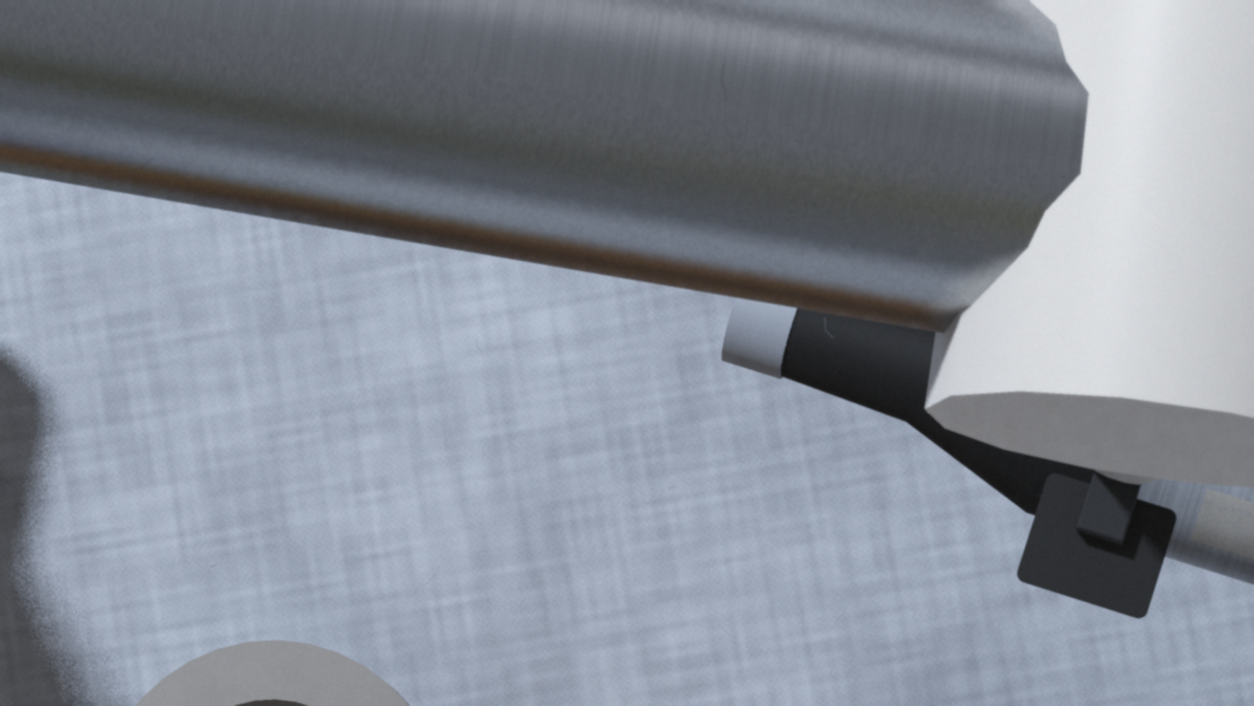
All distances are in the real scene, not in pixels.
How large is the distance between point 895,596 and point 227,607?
8.73 inches

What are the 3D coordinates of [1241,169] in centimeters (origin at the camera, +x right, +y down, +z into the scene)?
(11.6, -3.5, 72.8)

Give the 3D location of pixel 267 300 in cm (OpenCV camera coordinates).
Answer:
(-12.1, -1.8, 130.0)

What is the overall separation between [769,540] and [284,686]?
0.167m

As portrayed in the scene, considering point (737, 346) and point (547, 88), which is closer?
point (547, 88)

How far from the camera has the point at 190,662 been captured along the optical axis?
4.119ft

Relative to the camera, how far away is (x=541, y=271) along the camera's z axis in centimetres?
129.8

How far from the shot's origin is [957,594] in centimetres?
127.3

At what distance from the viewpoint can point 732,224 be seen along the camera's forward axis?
740 millimetres

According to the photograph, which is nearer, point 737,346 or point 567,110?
point 567,110

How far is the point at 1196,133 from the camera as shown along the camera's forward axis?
28.71 inches

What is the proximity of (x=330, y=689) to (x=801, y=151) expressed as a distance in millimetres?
555

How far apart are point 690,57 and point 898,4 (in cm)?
4.4

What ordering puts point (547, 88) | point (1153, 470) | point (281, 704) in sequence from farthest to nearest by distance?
point (281, 704), point (1153, 470), point (547, 88)

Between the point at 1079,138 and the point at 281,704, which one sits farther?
the point at 281,704

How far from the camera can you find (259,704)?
1.266m

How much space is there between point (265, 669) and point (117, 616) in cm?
6.2

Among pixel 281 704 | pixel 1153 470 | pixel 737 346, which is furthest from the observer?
pixel 281 704

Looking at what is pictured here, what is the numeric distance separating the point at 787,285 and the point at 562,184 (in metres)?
0.051

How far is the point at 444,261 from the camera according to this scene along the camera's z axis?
130.0cm

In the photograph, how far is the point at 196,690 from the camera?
1.254m

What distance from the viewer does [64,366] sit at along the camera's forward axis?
1.299 meters

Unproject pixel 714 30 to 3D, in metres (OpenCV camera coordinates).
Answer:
(0.017, -0.061, 0.733)
